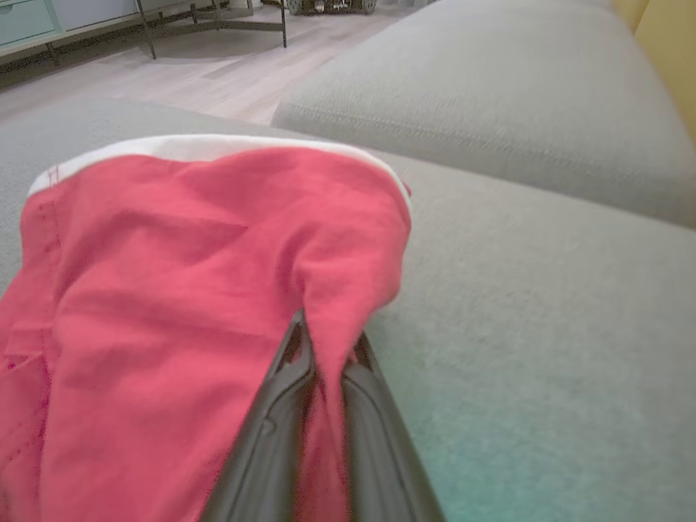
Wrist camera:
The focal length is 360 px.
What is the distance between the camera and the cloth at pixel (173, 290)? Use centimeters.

10.1

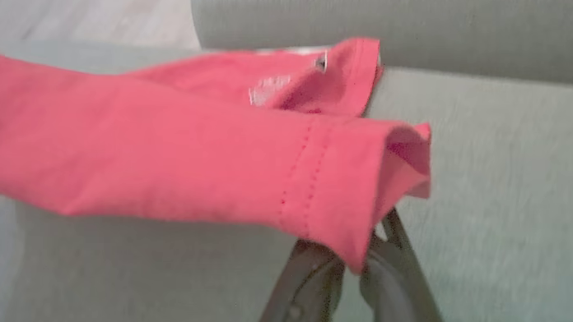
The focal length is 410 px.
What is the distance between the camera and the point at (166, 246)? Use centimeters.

24.7

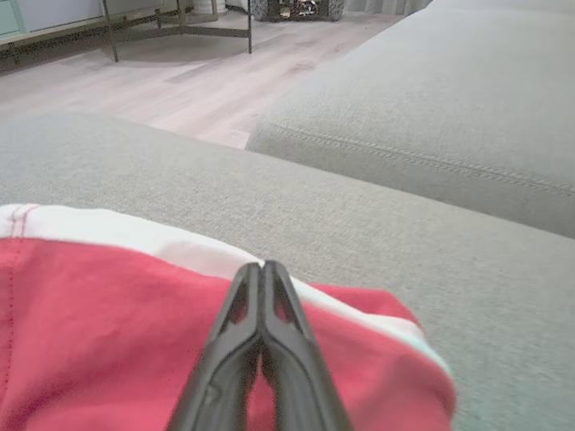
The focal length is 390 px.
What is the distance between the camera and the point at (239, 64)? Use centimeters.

200.3

